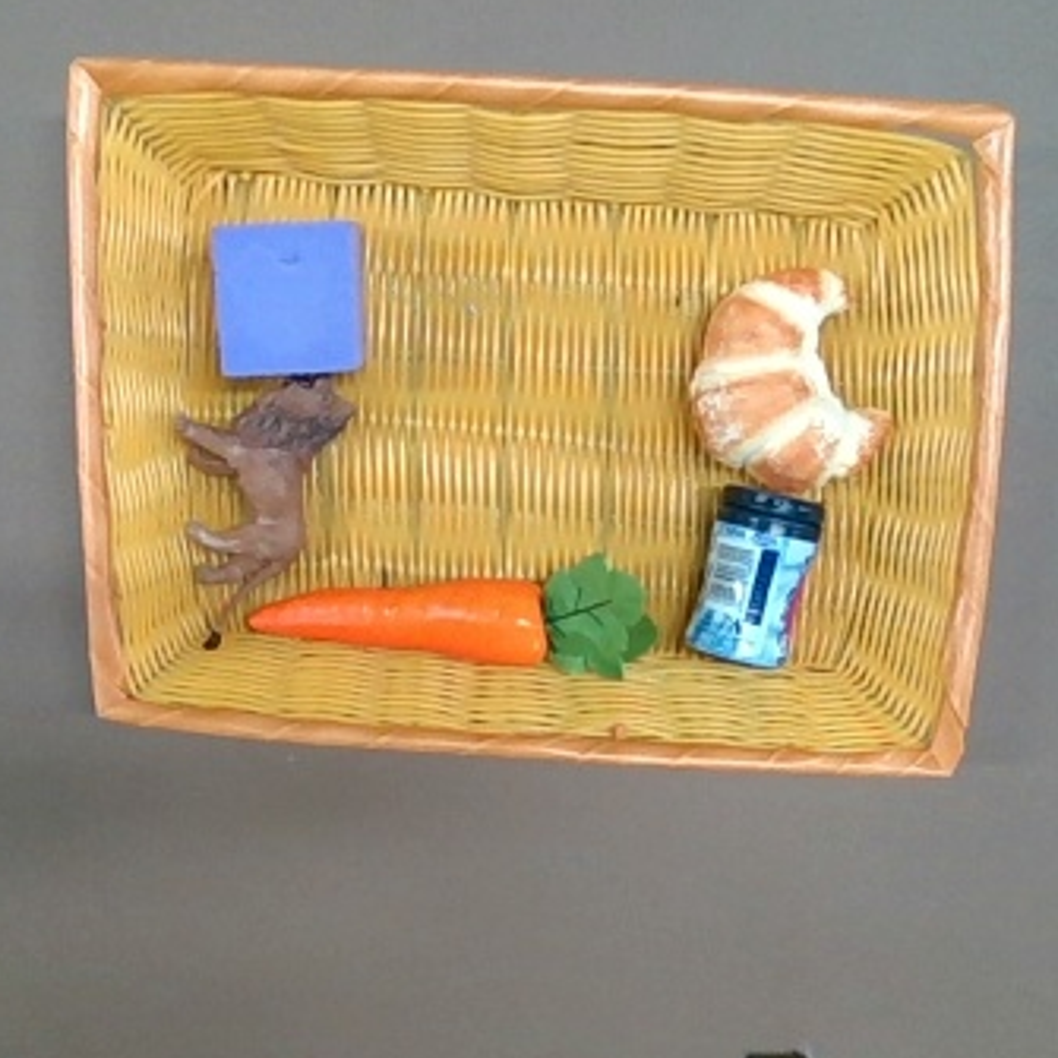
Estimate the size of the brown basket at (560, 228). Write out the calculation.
Actual size ~ 39.1 cm
Edge pixels: (80, 395), (998, 441)
Size in the image = sqrt((998 - 80)**2 + (441 - 395)**2) = 919 px
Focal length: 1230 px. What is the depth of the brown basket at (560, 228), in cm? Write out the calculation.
Distance from the camera = focal length * actual size / size in the image = 1230 * 39.1 / 919 = 52.3 cm
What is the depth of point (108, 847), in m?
0.61
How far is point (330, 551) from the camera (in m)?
0.59
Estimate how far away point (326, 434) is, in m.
0.56
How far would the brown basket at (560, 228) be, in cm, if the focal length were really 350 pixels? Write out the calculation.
Distance from the camera = focal length * actual size / size in the image = 350 * 39.1 / 919 = 14.9 cm
